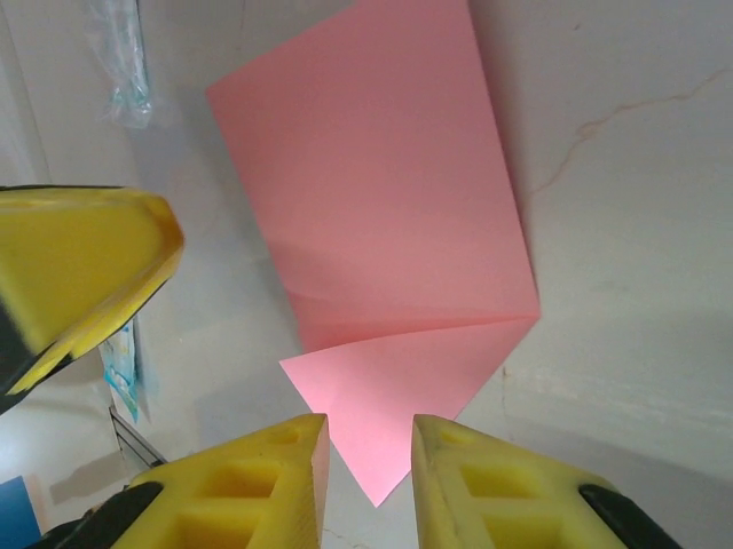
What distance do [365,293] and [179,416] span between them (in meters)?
0.338

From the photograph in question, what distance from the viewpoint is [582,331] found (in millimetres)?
122

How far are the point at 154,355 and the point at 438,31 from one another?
1.373ft

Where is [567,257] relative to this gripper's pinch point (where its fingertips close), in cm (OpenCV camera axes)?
(5.3, -3.8, 2.7)

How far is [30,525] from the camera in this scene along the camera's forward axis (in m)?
0.632

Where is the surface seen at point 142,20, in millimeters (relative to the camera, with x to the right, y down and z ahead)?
(-138, -159, 278)

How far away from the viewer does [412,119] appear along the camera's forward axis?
145 mm

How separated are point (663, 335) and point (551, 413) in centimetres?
4.2

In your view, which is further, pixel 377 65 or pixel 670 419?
pixel 377 65

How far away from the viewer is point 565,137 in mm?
113

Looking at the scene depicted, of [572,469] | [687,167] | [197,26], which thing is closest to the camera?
[572,469]

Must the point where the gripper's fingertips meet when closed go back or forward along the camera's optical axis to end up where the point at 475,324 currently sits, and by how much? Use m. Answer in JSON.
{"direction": "forward", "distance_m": 0.053}

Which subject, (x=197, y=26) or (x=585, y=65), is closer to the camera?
(x=585, y=65)

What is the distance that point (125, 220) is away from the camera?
11.5cm

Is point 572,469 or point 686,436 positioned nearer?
point 572,469

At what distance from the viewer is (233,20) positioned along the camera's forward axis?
207 millimetres

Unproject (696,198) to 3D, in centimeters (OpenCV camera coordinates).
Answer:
(7.2, -1.7, 9.6)

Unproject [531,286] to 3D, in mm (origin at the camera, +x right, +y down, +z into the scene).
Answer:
(49, 3, 130)

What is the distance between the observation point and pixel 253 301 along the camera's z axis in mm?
260

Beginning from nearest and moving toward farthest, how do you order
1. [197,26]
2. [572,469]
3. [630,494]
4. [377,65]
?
1. [572,469]
2. [630,494]
3. [377,65]
4. [197,26]

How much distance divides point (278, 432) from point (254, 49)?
17.9 cm

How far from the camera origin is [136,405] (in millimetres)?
513

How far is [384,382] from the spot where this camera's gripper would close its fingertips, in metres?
0.085

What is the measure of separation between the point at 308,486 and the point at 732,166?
10.2 centimetres

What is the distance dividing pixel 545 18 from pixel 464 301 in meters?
0.082

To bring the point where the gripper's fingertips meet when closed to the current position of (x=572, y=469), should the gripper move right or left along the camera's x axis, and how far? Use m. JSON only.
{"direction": "right", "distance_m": 0.030}

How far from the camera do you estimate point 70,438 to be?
665 mm
